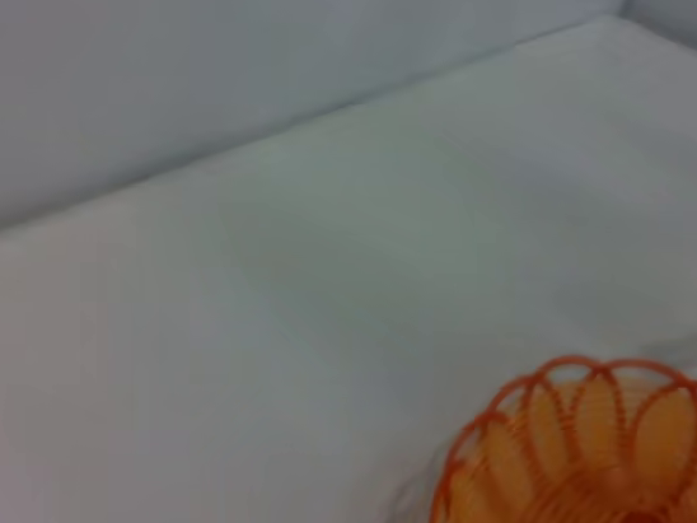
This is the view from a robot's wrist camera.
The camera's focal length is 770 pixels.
> Report the depth value at the table near <340, 222>. (in centimeters)
That's 45.5 cm.
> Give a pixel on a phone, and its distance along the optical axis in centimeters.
I don't see a phone.
